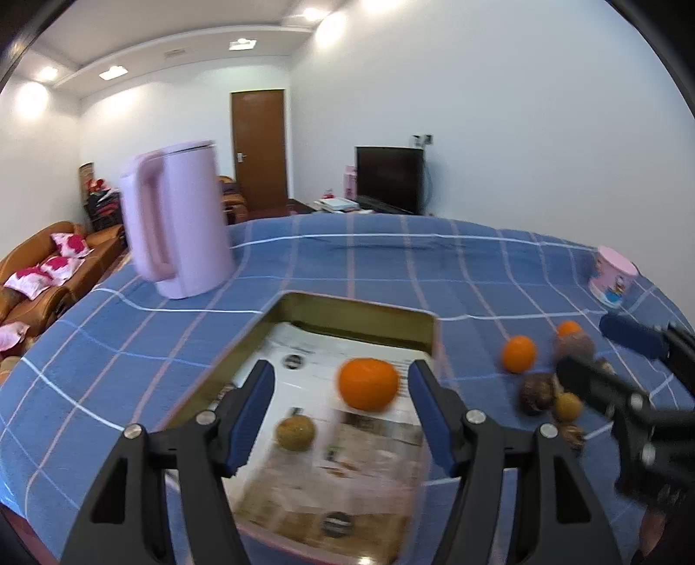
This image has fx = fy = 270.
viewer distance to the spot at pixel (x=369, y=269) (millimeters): 385
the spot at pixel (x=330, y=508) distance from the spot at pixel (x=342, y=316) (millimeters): 169
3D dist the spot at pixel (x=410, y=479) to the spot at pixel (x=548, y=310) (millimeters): 310
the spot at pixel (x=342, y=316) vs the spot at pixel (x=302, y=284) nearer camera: spot at pixel (x=342, y=316)
